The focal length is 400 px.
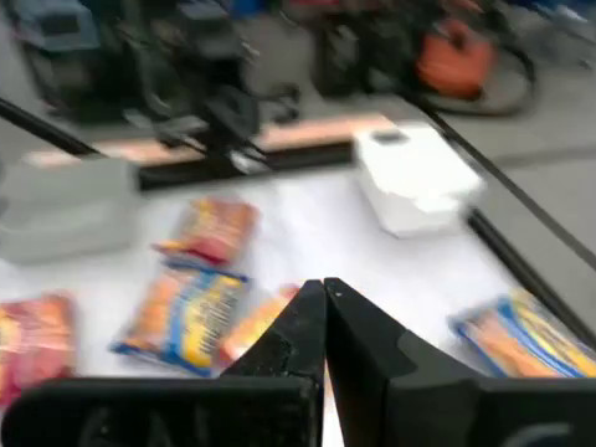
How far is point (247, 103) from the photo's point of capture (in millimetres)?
471

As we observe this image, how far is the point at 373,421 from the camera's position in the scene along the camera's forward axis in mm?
65

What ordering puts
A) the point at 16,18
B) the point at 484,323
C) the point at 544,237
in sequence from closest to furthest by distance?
1. the point at 484,323
2. the point at 544,237
3. the point at 16,18

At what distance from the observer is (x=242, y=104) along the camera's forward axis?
0.472 m

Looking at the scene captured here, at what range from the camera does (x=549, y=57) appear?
3569 millimetres

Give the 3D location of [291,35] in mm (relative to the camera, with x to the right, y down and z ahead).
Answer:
(-71, -1801, 3843)

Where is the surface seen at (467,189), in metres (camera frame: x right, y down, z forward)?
(0.230, -0.047, 0.557)

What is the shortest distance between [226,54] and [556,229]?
190.9 cm

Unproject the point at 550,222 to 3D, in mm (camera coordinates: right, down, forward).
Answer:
(1172, -3, 1906)

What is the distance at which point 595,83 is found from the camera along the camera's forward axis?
3.177 meters

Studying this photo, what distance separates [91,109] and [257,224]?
2529 millimetres

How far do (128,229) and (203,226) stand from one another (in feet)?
0.354

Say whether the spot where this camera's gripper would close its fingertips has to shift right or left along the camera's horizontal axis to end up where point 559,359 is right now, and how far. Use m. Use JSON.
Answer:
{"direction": "right", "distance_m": 0.263}

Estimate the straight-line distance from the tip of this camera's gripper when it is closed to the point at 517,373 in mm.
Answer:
388

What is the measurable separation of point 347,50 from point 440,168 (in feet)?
8.323

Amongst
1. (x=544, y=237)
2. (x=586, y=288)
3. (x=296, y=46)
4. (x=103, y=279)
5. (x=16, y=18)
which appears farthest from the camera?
(x=296, y=46)

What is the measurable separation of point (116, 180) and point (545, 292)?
2.062 feet

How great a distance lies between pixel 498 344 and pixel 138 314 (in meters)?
0.396

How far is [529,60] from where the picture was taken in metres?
2.961

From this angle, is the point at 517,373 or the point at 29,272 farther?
the point at 29,272

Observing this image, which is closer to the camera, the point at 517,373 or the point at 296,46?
the point at 517,373

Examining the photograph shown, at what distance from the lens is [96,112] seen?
2647 mm

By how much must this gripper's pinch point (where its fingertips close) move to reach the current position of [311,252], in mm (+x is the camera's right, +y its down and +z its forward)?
(12, 23, 465)

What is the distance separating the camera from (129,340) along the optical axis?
0.426 m

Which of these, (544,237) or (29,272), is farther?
(544,237)

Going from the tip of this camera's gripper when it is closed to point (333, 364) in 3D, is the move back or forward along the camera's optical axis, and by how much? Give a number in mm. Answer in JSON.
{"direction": "back", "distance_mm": 19}

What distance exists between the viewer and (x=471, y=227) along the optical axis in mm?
619
